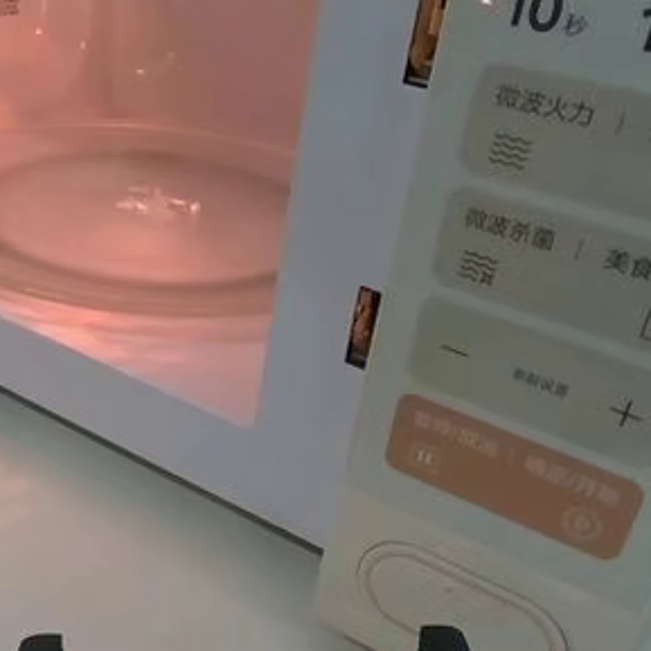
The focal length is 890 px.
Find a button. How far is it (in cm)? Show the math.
Position in the image: (573, 393)
Edge pixels: (528, 424), (559, 341)
Size in pixels = √((559 − 528)² + (424 − 341)²) = 89 px
True size ≈ 2.0 cm
Depth = focal length × true size ÷ size in pixels = 890 × 2.0 ÷ 89 = 20.0 cm
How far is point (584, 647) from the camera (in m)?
0.209
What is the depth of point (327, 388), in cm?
24.0
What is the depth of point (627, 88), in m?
0.160
